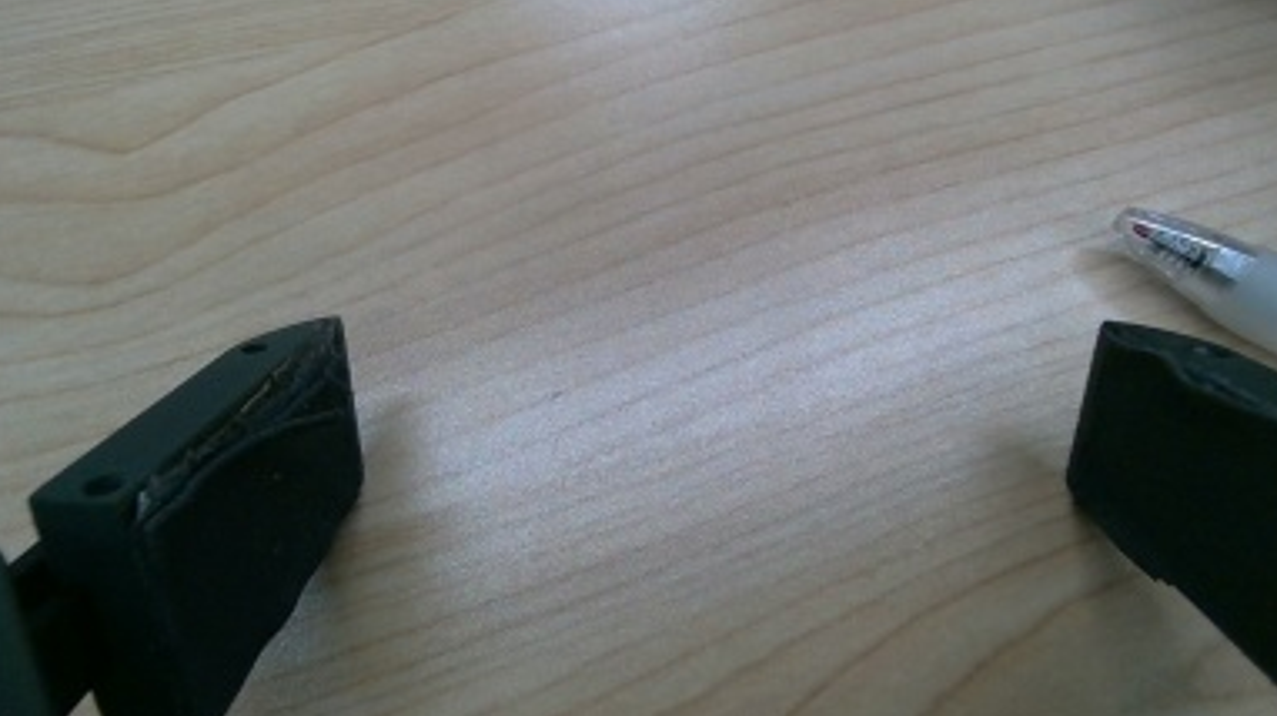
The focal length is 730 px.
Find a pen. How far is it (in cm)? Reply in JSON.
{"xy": [1251, 286], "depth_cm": 9.6}
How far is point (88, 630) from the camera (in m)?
0.06
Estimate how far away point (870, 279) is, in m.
0.11
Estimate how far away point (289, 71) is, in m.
0.12
